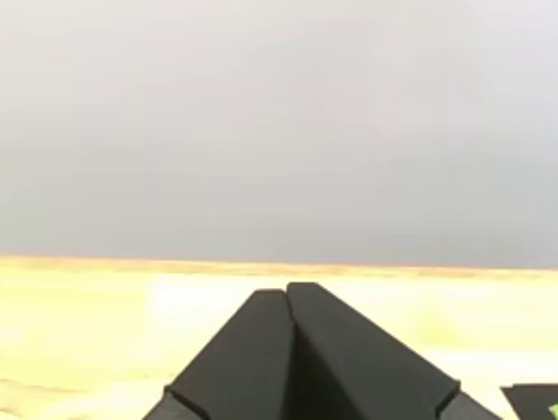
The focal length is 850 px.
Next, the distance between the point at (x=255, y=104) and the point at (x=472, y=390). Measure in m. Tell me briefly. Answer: Close to 0.606 m.
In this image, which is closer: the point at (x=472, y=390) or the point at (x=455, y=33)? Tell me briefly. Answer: The point at (x=472, y=390), by the look of it.
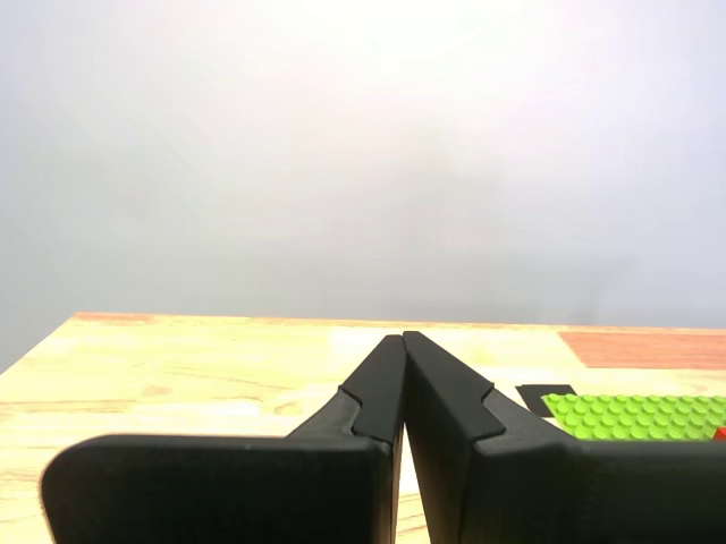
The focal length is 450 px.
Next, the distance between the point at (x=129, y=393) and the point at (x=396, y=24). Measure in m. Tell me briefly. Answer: Close to 0.783 m.
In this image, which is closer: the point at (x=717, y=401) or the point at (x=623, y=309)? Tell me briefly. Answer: The point at (x=717, y=401), by the look of it.
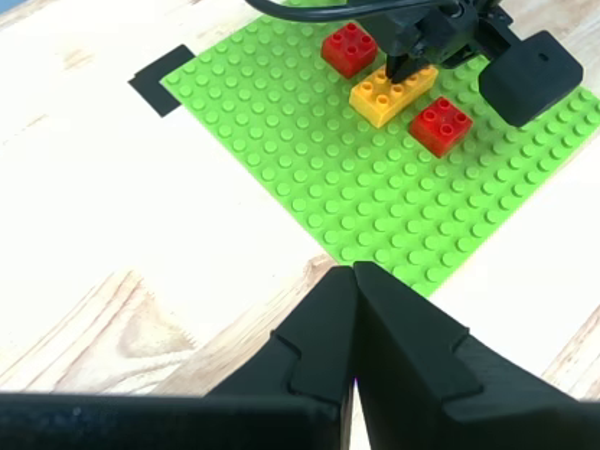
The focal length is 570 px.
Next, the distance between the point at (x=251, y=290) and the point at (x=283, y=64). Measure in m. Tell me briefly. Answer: Close to 0.187 m.
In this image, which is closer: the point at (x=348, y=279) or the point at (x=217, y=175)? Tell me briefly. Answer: The point at (x=348, y=279), by the look of it.
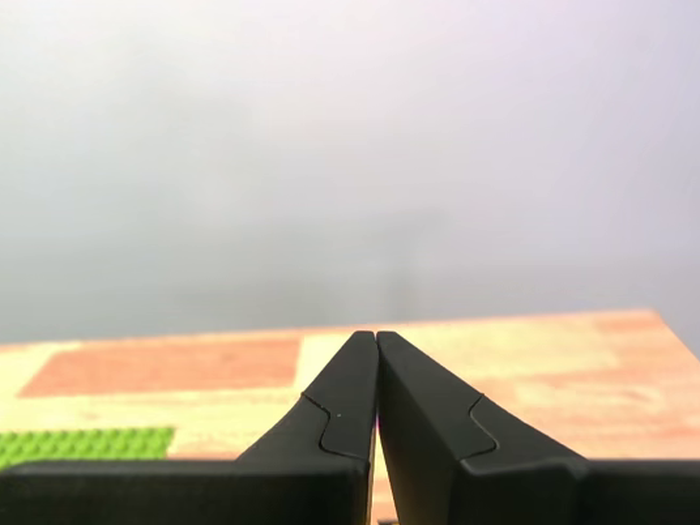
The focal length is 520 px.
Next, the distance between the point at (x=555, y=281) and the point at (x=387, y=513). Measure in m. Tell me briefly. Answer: Close to 0.820 m.
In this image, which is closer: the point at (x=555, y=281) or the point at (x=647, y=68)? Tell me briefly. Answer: The point at (x=647, y=68), by the look of it.
